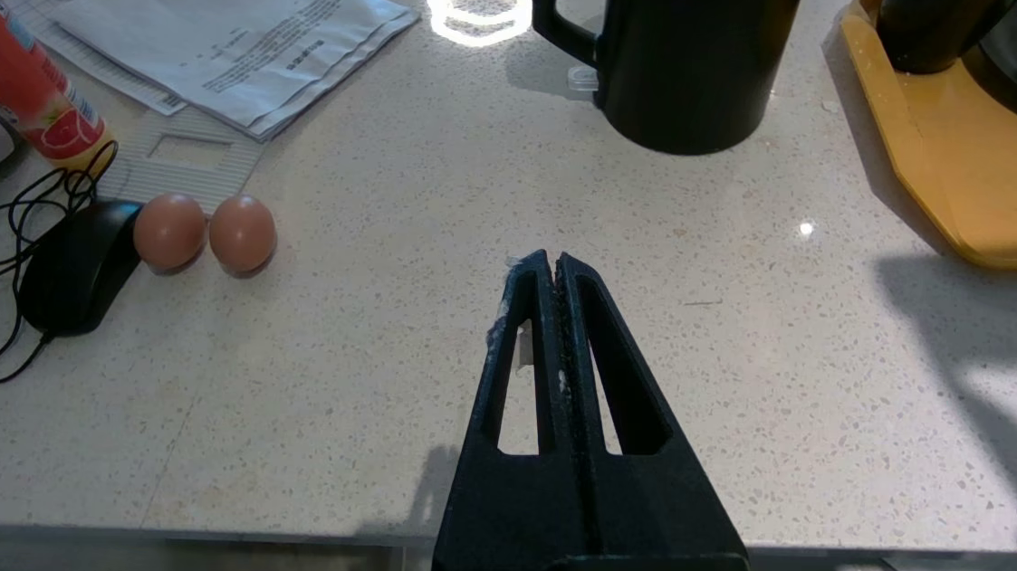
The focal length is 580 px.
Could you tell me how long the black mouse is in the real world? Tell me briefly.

Maybe 107 mm.

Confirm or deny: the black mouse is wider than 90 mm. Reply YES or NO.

NO

